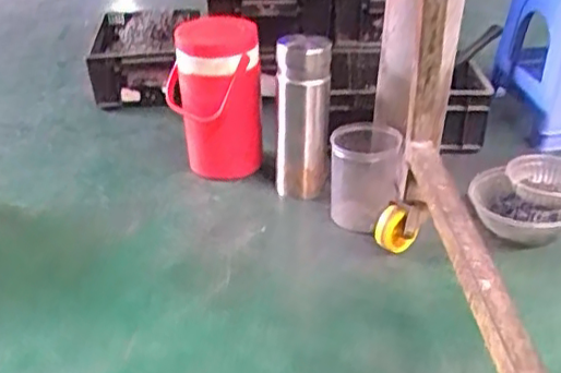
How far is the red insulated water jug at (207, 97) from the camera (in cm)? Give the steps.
Endpoints: (210, 15), (215, 179)
Actual size ≈ 26.9 cm
Size in the image = √((215 - 210)² + (179 - 15)²) = 164 px
Focal length ≈ 700 px
Distance from the camera = focal length · actual size / size in the image = 700 · 26.9 / 164 = 114.8 cm
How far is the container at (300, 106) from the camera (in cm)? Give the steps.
Endpoints: (303, 34), (303, 199)
Actual size ≈ 25.5 cm
Size in the image = 199 - 34 = 165 px
Distance from the camera = focal length · actual size / size in the image = 700 · 25.5 / 165 = 108.2 cm
